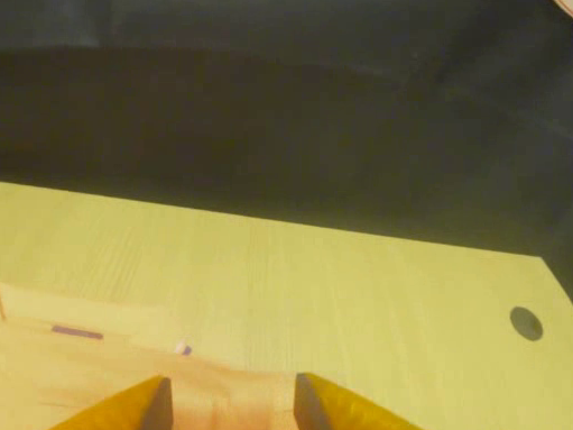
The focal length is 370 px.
Find the distance between the point at 528,230 and the camera. Round it.
Approximately 44 cm
distance the point at 490,282 and the point at 268,197
Round it.
Approximately 28 cm
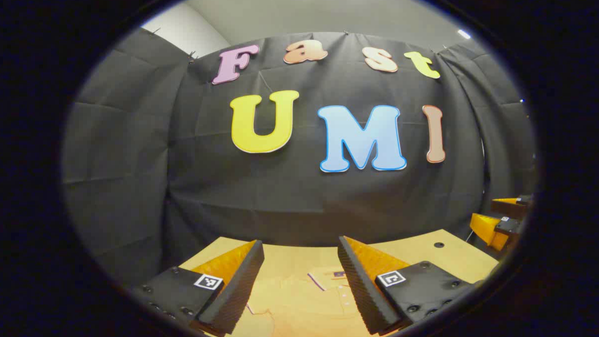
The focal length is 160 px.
Find the distance between the point at 296,221 and the camera. Round it.
Approximately 66 cm
distance the point at 414,254 and the point at 296,221
Round it.
Approximately 55 cm
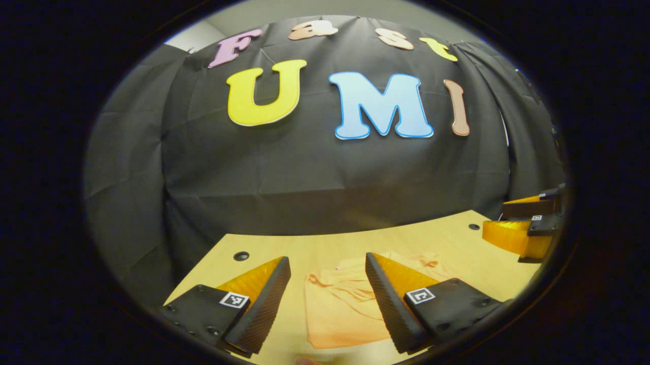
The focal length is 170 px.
Find the distance between the tabletop at 457,238 and the camera. Round it.
Approximately 40 cm
distance the point at 269,93 and the point at 207,216
Round it.
Approximately 69 cm
